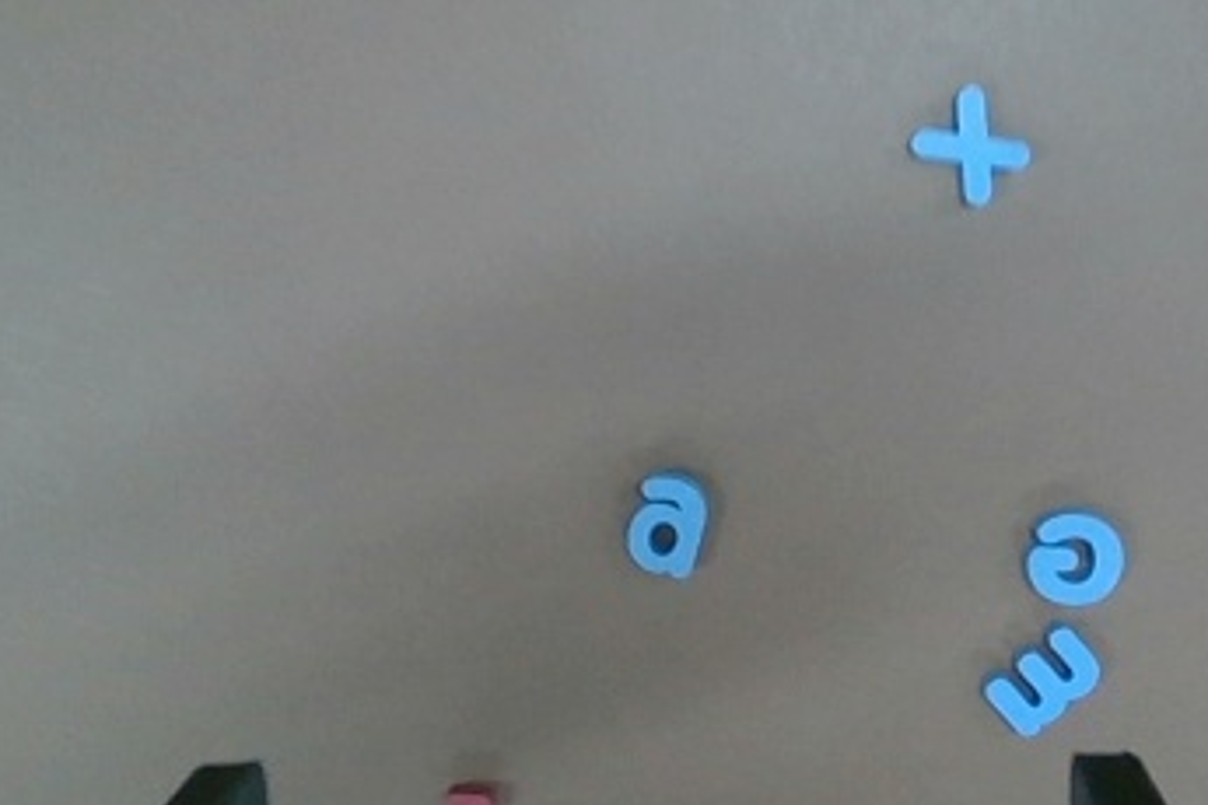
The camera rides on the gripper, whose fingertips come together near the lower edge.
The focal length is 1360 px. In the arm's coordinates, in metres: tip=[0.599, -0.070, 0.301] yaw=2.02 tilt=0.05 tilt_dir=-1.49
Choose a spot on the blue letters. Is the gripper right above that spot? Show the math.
Blue letters: pixel (1069, 677)
Spot straight below the gripper: (767, 376)
Gap right in the picture ≈ 0.101 m
Gap up in the picture ≈ -0.104 m
Picture right, in the arm's axes = (cos(yaw), sin(yaw)) = (cos(2.02), sin(2.02)) = (-0.434, 0.901)
Picture up, in the arm's axes = (-sin(yaw), cos(yaw)) = (-0.901, -0.434)
Move = gap right · picture right + gap up · picture up = 0.101 · (-0.434, 0.901) + (-0.104) · (-0.901, -0.434) = (0.050, 0.136) m
Goal = tip + move = (0.599, -0.070) + (0.050, 0.136) = (0.649, 0.066) m
Length of the move = √(0.050² + 0.136²) = 0.145 m
Lined up (within 0.02 m)? 0.145 ≥ 0.02, so no
